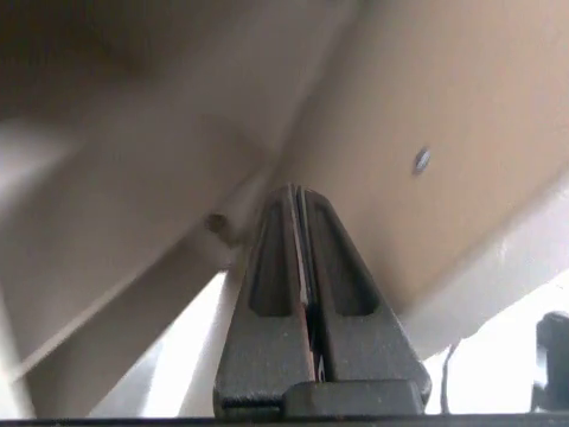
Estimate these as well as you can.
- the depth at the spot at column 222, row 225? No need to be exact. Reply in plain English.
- Around 599 millimeters.
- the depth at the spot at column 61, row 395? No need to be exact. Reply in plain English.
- Around 473 millimeters.
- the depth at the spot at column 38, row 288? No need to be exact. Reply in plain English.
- Around 285 millimeters.
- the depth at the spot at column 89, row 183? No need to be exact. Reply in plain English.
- Around 371 millimeters.
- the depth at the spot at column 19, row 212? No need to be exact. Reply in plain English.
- Around 320 millimeters.
